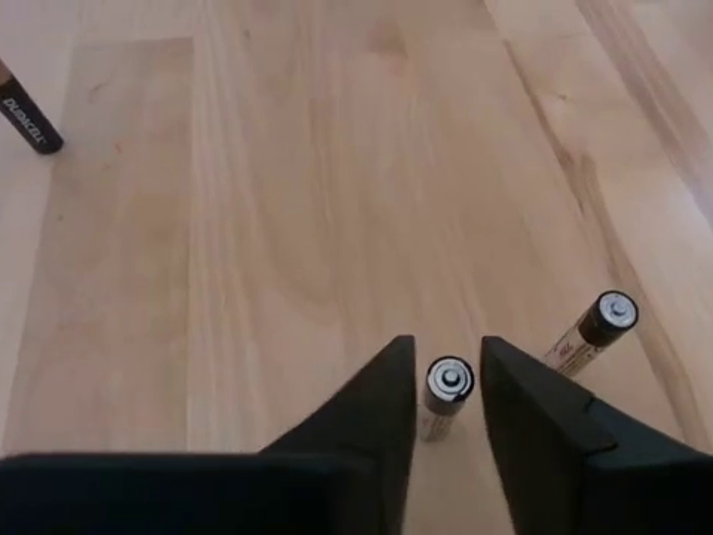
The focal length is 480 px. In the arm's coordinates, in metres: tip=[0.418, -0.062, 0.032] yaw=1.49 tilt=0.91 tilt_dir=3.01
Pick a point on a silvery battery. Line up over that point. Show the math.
Silvery battery: pixel (447, 390)
Spot straight below the gripper: (457, 356)
Error right in the picture ~ -0.003 m
Error up in the picture ~ -0.010 m
Picture right, in the arm's axes = (cos(yaw), sin(yaw)) = (cos(1.49), sin(1.49)) = (0.081, 0.997)
Picture up, in the arm's axes = (-sin(yaw), cos(yaw)) = (-0.997, 0.081)
Move = error right * picture right + error up * picture up = -0.003 * (0.081, 0.997) + (-0.010) * (-0.997, 0.081) = (0.010, -0.004) m
Target = tip + move = (0.418, -0.062) + (0.010, -0.004) = (0.428, -0.066) m
Distance to move = sqrt(0.010**2 + (-0.004)**2) = 0.011 m
Lined up to begin with (within 0.02 m)? 0.011 < 0.02, so yes
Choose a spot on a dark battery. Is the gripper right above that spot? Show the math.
Dark battery: pixel (596, 330)
Spot straight below the gripper: (457, 356)
Error right in the picture ~ 0.035 m
Error up in the picture ~ 0.007 m
Picture right, in the arm's axes = (cos(yaw), sin(yaw)) = (cos(1.49), sin(1.49)) = (0.081, 0.997)
Picture up, in the arm's axes = (-sin(yaw), cos(yaw)) = (-0.997, 0.081)
Move = error right * picture right + error up * picture up = 0.035 * (0.081, 0.997) + 0.007 * (-0.997, 0.081) = (-0.004, 0.035) m
Target = tip + move = (0.418, -0.062) + (-0.004, 0.035) = (0.414, -0.027) m
Distance to move = sqrt((-0.004)**2 + 0.035**2) = 0.035 m
Lined up (within 0.02 m)? 0.035 >= 0.02, so no
